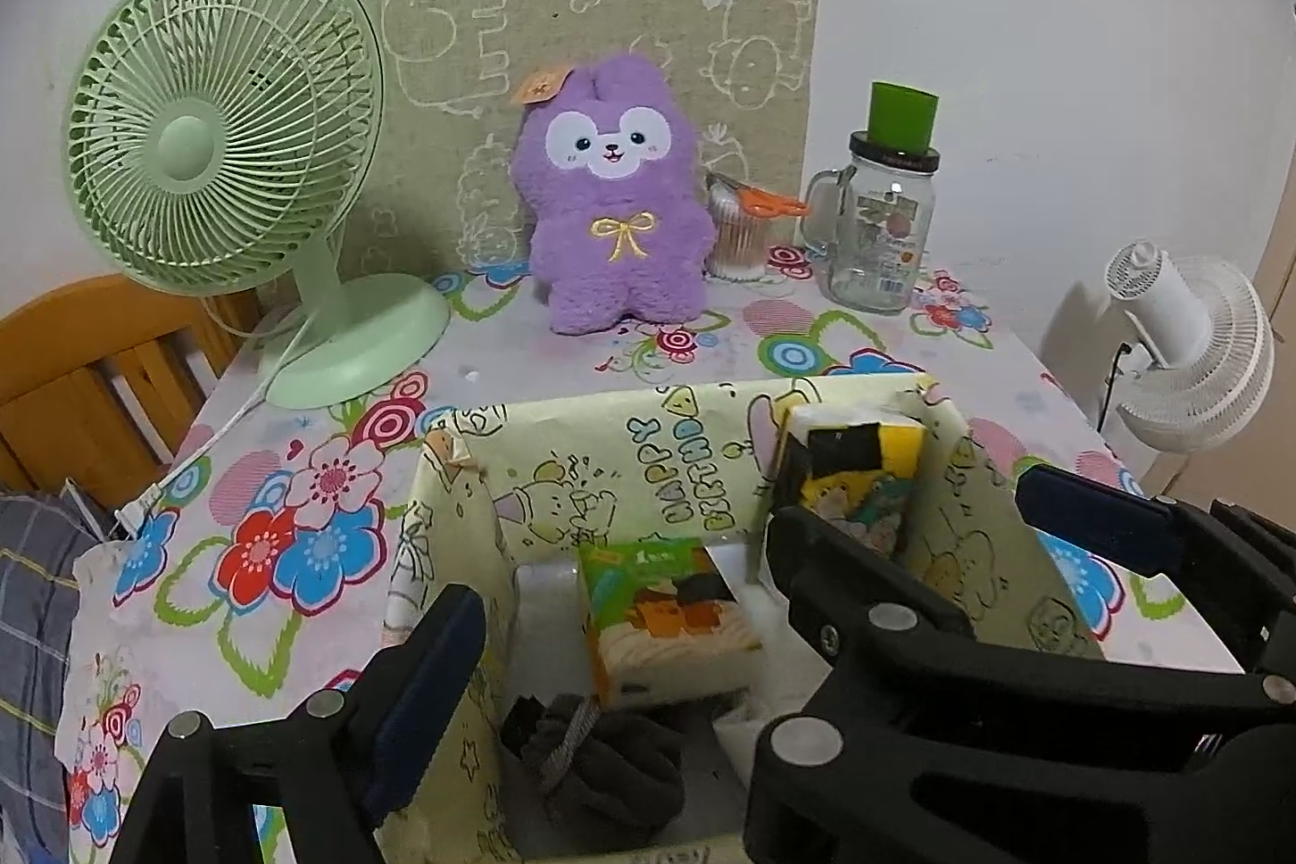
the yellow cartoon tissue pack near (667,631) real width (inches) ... 2.1
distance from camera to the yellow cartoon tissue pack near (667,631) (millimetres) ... 171
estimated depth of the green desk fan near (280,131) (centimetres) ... 18.7
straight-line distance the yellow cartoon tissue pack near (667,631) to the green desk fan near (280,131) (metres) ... 0.290
